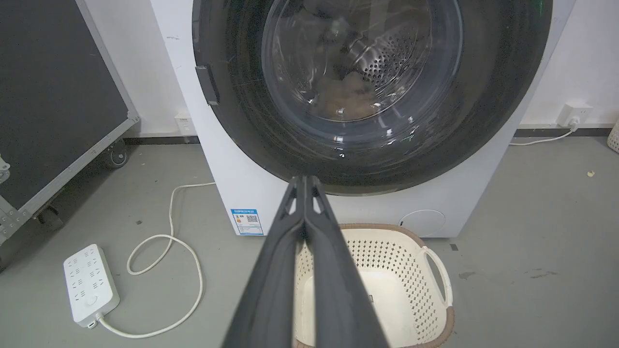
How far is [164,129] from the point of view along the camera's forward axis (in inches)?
43.61

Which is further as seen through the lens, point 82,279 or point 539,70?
point 82,279

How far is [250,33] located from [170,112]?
892mm

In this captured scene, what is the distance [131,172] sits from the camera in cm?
100.1

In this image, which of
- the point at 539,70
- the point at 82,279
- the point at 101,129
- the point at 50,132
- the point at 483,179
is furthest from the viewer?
the point at 101,129

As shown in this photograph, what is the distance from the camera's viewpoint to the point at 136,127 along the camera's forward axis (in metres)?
1.109

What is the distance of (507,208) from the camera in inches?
28.23

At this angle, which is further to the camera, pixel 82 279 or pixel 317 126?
pixel 82 279

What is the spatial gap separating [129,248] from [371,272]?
27.79 inches

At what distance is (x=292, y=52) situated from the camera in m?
0.388

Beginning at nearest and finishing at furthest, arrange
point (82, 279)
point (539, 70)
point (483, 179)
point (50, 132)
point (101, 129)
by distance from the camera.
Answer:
point (539, 70)
point (483, 179)
point (82, 279)
point (50, 132)
point (101, 129)

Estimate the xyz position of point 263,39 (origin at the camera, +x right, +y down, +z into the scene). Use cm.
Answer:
(-7.0, -20.1, 36.1)

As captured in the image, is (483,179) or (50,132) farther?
(50,132)

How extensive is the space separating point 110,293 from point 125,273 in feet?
0.252

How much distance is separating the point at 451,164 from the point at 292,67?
323 millimetres

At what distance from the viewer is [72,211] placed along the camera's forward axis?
0.834m

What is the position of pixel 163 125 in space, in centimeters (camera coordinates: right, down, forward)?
(-68.5, -20.5, 109.8)

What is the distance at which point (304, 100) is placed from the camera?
44.2cm

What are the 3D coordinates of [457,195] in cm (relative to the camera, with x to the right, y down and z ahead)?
(33.3, 5.8, 52.2)

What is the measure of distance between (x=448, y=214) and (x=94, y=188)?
50.23 inches

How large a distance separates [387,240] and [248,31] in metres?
0.492

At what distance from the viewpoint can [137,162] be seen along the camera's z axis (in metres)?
1.056

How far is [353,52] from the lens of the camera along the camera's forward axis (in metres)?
0.392
